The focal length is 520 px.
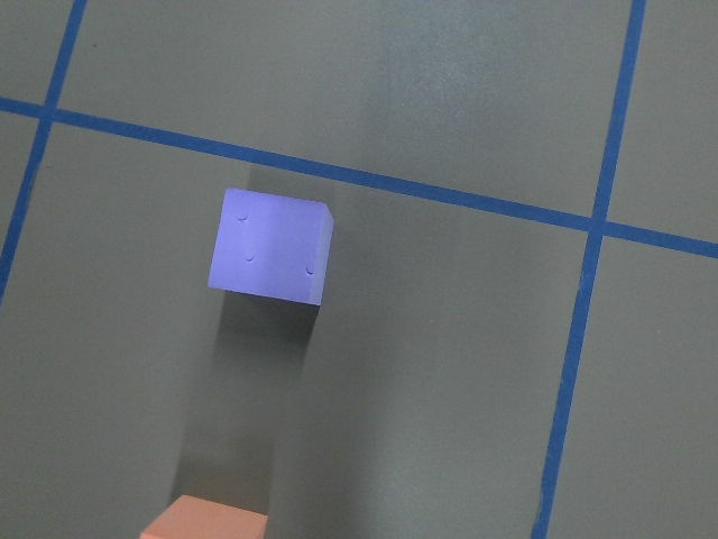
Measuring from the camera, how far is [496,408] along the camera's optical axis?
352 mm

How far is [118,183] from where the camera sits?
0.373 m

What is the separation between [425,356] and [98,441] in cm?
23.4

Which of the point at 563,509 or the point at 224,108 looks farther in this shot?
the point at 224,108

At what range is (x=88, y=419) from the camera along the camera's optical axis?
1.176ft

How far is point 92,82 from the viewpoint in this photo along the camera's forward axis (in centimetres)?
38.0

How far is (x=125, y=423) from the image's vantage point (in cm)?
35.8

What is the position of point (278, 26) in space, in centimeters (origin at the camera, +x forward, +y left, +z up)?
(38.1, 5.9, 17.8)

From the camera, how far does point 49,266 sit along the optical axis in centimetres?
36.9

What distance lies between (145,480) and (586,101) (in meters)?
0.407

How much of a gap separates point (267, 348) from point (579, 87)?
290 mm

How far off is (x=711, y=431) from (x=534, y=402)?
0.120 meters

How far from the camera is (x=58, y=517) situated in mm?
353

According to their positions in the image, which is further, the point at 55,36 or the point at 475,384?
the point at 55,36

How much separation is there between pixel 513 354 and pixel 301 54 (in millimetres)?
262

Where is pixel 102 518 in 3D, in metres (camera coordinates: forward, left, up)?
(0.352, 0.175, -0.171)

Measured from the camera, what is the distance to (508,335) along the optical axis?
1.170ft

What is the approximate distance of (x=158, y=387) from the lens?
1.178ft

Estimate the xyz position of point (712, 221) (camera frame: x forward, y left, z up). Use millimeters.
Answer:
(360, -247, 32)

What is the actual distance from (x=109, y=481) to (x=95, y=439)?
1.17 inches
